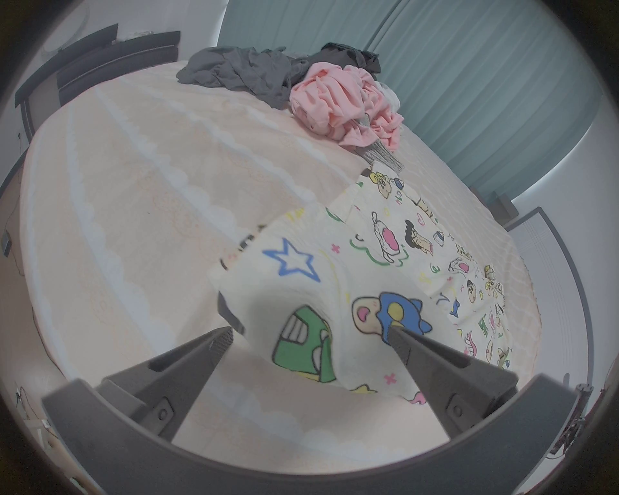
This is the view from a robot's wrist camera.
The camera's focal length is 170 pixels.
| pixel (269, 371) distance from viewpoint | 8 centimeters |
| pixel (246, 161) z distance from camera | 15 centimeters |
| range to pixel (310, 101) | 18 centimeters |
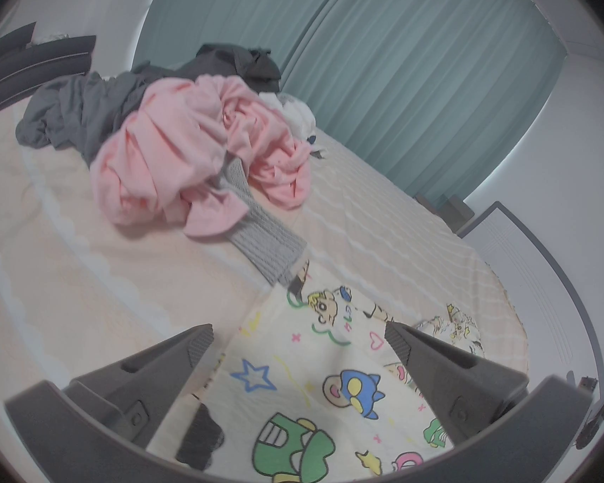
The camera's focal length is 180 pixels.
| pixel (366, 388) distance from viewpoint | 12 centimeters |
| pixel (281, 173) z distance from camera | 25 centimeters |
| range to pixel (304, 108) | 31 centimeters |
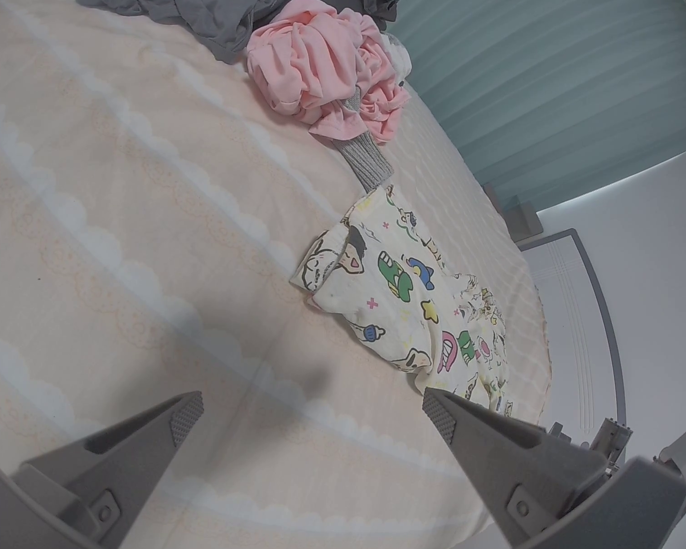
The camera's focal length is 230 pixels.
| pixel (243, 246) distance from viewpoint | 15 centimeters |
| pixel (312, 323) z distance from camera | 17 centimeters |
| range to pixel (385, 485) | 17 centimeters |
